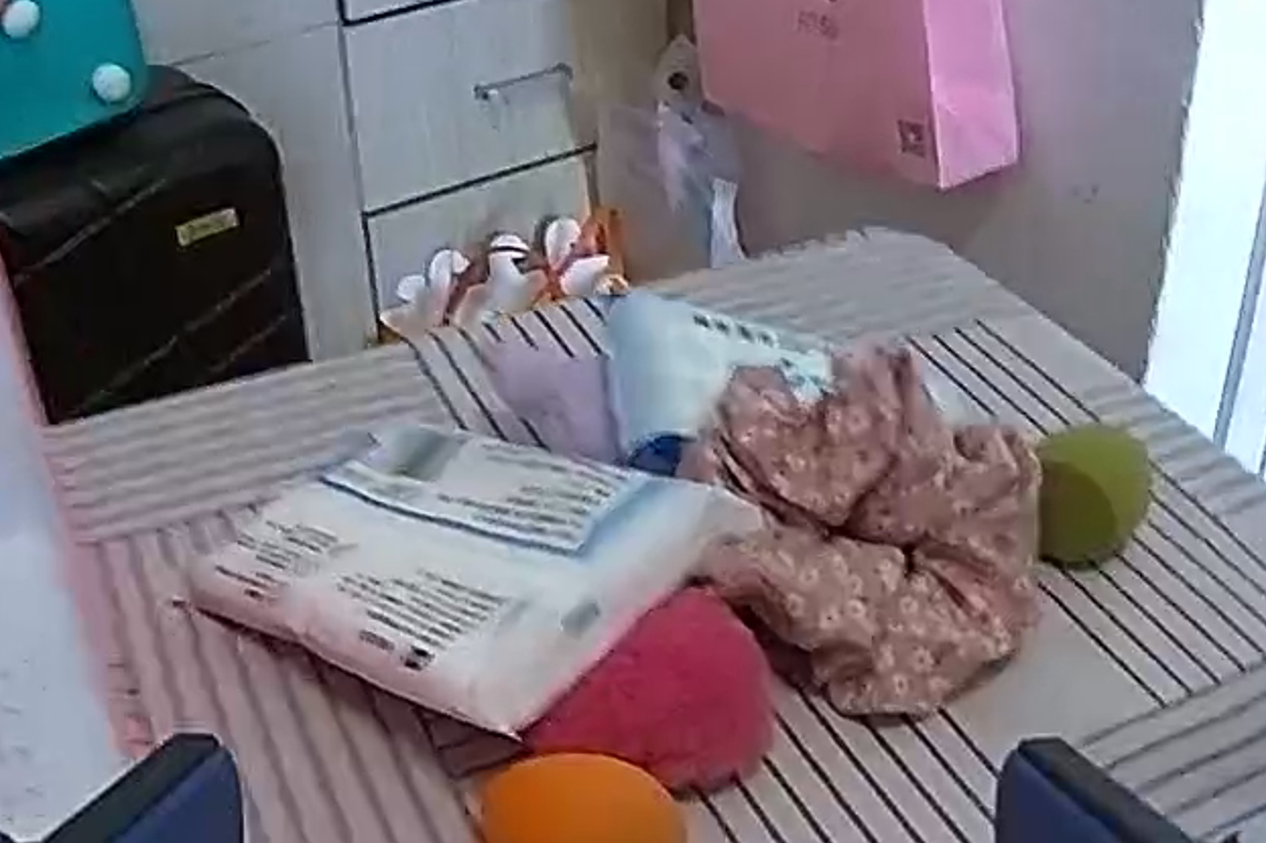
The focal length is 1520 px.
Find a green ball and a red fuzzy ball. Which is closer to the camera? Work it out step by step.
Green ball: pixel (1094, 492), depth ≈ 42.2 cm
Red fuzzy ball: pixel (667, 691), depth ≈ 35.4 cm
Depths: 35.4 < 42.2
Closer to the camera: red fuzzy ball
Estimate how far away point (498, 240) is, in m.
1.486
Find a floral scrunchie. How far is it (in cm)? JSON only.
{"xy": [882, 516], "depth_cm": 39.4}
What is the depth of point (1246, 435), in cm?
110.0
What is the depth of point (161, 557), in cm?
45.0
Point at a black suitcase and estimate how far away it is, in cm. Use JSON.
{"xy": [169, 234], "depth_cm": 103.8}
